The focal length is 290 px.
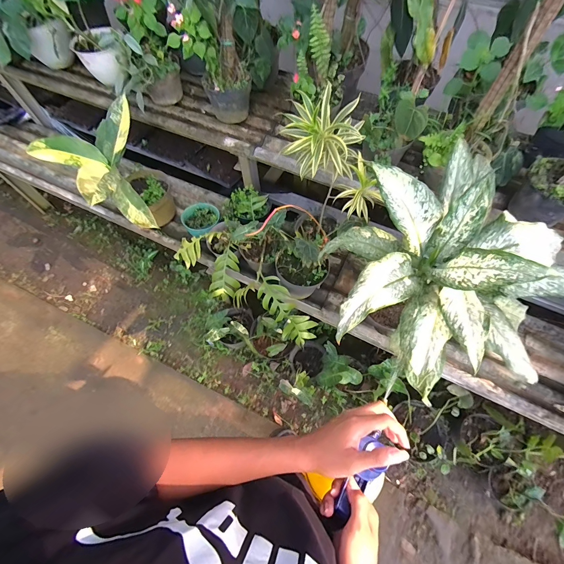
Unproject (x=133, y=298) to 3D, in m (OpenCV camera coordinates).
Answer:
(-0.855, 0.095, 1.682)

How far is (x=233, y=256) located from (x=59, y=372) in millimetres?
1144

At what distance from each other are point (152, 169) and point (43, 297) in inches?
38.73

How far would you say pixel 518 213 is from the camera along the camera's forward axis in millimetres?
849

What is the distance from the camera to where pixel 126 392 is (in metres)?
1.436

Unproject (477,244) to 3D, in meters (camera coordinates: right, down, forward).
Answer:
(0.397, -0.076, 0.593)

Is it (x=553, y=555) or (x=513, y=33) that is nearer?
(x=513, y=33)

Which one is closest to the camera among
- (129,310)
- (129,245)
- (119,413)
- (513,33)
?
(513,33)

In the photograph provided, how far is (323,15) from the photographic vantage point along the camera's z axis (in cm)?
77.5

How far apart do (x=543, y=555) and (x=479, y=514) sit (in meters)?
0.232

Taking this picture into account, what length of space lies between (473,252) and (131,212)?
1085 mm

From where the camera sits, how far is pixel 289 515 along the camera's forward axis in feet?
1.125

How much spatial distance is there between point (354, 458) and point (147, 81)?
4.387ft

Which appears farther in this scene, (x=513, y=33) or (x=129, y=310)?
(x=129, y=310)

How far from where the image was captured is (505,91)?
69.1cm

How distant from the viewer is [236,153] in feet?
3.739

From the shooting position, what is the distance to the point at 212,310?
1.576m

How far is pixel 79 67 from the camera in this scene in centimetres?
137.2

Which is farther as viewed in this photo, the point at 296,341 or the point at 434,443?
the point at 434,443

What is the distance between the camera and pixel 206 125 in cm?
119.2

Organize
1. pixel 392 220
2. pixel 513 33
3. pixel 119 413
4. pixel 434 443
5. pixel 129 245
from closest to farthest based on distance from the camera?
pixel 392 220 < pixel 513 33 < pixel 434 443 < pixel 119 413 < pixel 129 245

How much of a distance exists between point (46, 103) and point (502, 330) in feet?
7.911

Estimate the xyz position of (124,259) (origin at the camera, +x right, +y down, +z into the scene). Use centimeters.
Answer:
(-96.4, -14.0, 178.7)
